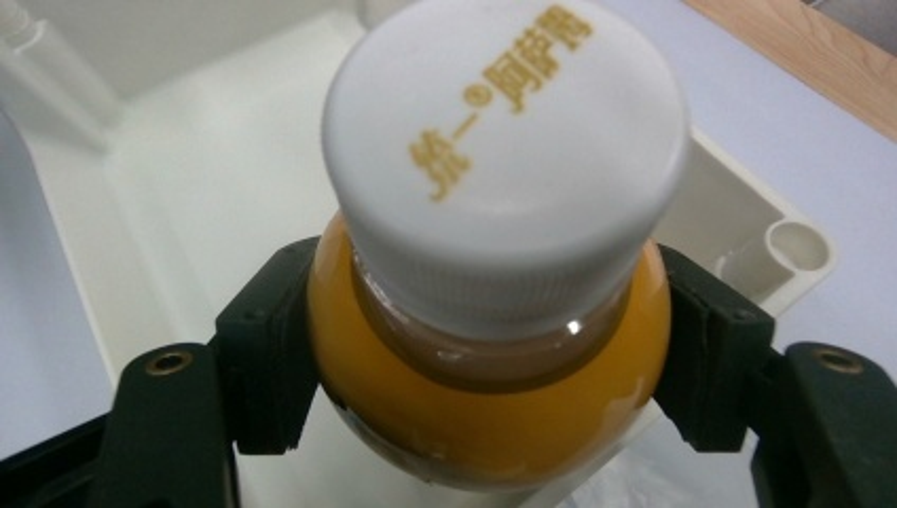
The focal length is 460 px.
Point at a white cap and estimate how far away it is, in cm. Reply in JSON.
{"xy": [506, 119], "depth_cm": 4.9}
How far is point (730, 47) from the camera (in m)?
0.28
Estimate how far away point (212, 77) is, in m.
0.27
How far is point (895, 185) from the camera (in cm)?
23.2
